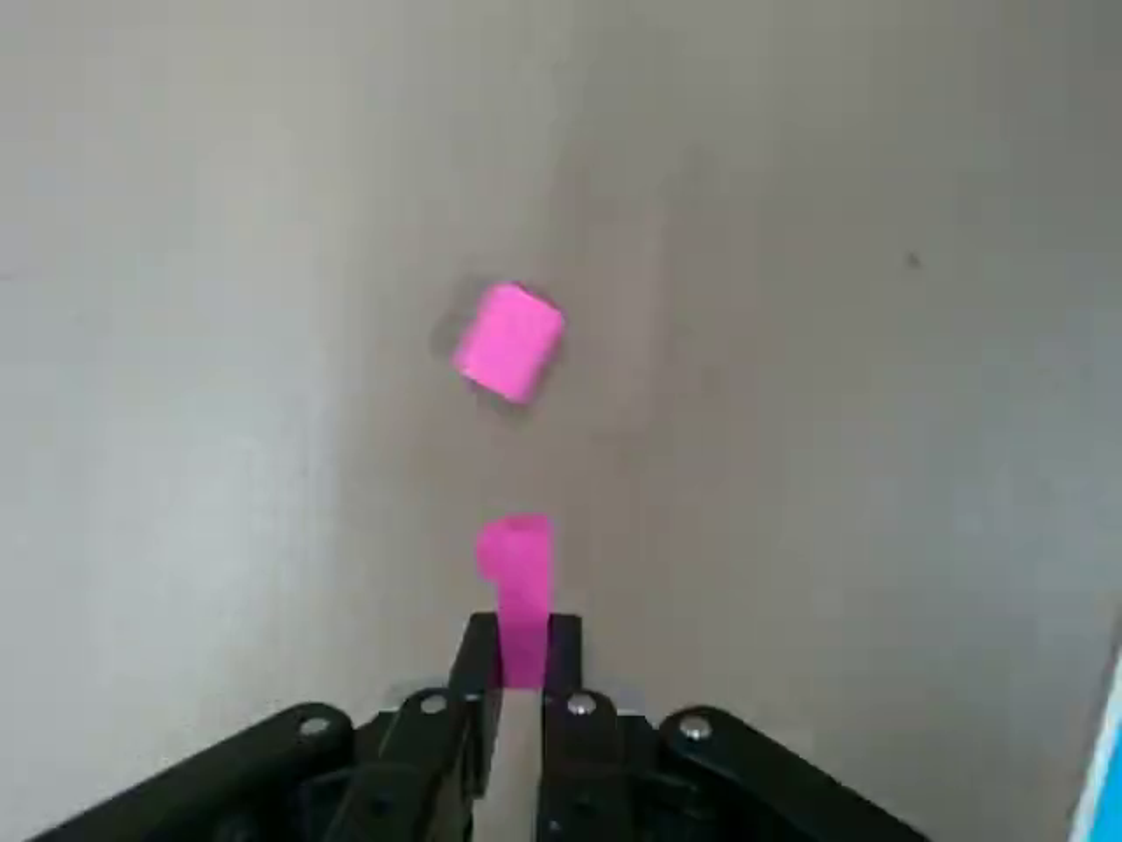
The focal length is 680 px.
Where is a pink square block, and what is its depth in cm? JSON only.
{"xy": [509, 342], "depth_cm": 21.9}
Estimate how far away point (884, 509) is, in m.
0.25
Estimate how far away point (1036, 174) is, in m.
0.23
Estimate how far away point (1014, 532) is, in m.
0.25
